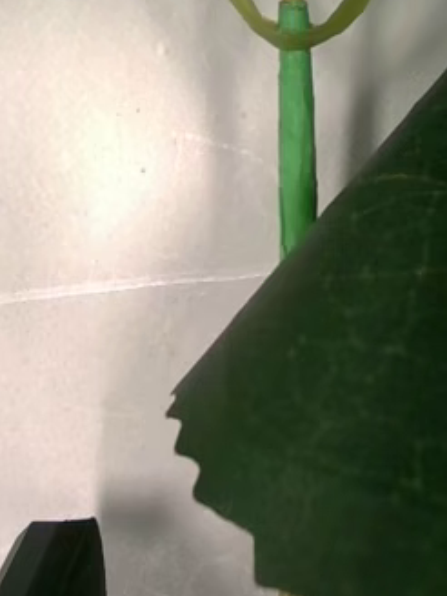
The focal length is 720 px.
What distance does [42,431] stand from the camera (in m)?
0.12

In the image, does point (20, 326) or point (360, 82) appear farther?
point (20, 326)

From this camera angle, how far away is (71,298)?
0.361ft

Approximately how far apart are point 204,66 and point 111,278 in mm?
34

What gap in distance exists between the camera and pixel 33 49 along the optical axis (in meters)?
0.10

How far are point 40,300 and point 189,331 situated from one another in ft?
0.08

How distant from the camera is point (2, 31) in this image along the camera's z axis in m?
0.10

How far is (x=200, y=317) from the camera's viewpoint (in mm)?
106

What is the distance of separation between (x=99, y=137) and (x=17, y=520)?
0.205 feet

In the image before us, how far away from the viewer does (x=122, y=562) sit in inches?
4.71

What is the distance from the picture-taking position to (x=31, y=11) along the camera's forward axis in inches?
3.94

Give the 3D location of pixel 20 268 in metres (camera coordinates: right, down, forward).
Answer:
(-0.030, -0.005, 0.111)

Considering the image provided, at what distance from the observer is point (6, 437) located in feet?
0.39

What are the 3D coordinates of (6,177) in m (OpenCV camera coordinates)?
(-0.032, -0.018, 0.107)

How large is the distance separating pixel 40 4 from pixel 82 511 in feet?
0.25

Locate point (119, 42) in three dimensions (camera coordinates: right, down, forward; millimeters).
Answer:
(-15, -36, 98)

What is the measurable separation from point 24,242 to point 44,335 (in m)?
0.01

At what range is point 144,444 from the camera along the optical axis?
114 mm
